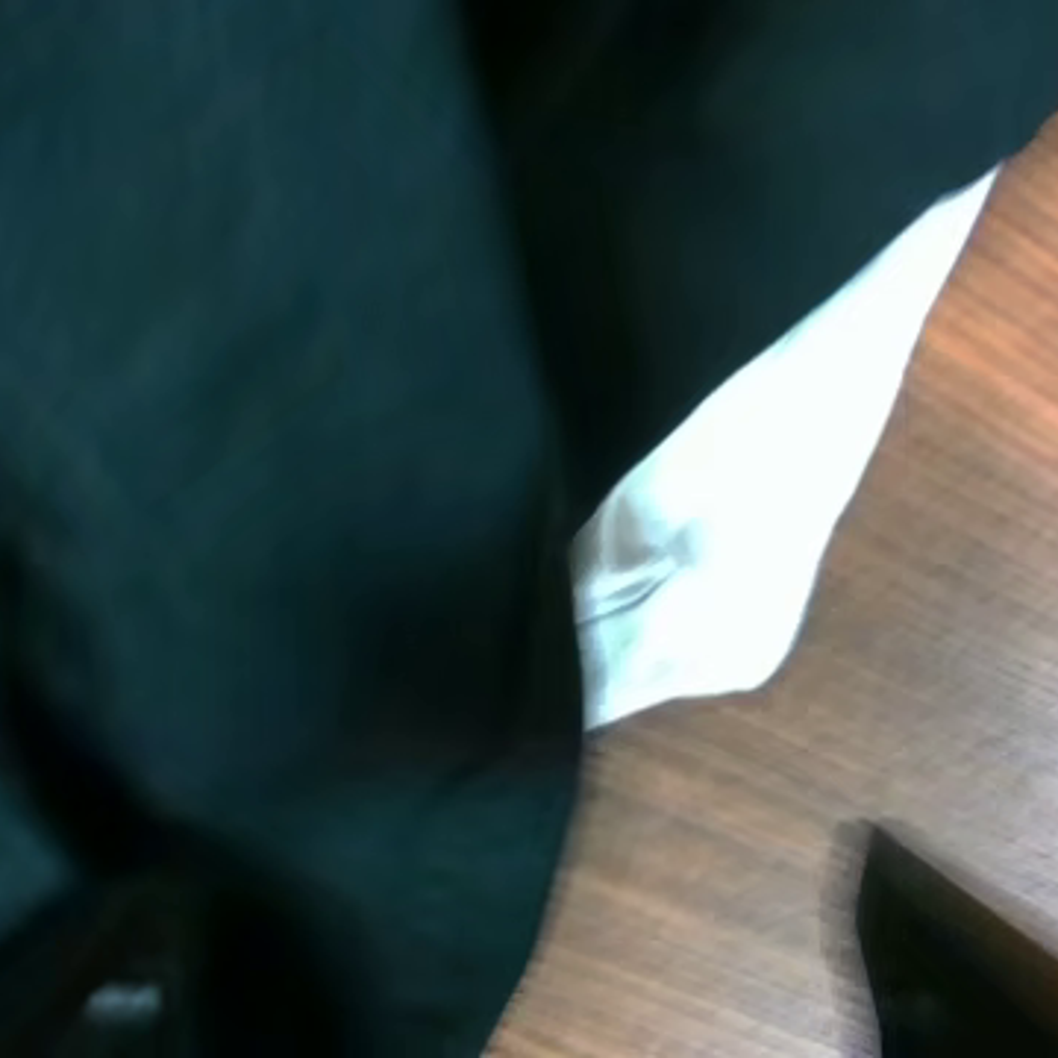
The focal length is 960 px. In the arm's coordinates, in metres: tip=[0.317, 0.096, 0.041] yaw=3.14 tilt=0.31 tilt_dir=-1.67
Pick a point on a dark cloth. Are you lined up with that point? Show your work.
Dark cloth: pixel (157, 324)
Going straight down, the gripper lands at: (513, 751)
Gap right in the image ≈ -0.041 m
Gap up in the image ≈ 0.055 m
Image right, in the arm's axes = (cos(yaw), sin(yaw)) = (cos(3.14), sin(3.14)) = (-1.000, 0.002)
Image up, in the arm's axes = (-sin(yaw), cos(yaw)) = (-0.002, -1.000)
Move = gap right · image right + gap up · image up = -0.041 · (-1.000, 0.002) + 0.055 · (-0.002, -1.000) = (0.041, -0.055) m
New position = tip + move = (0.317, 0.096) + (0.041, -0.055) = (0.358, 0.041) m
Length of the move = √(0.041² + (-0.055)²) = 0.069 m
Lined up (within 0.02 m)? 0.069 ≥ 0.02, so no
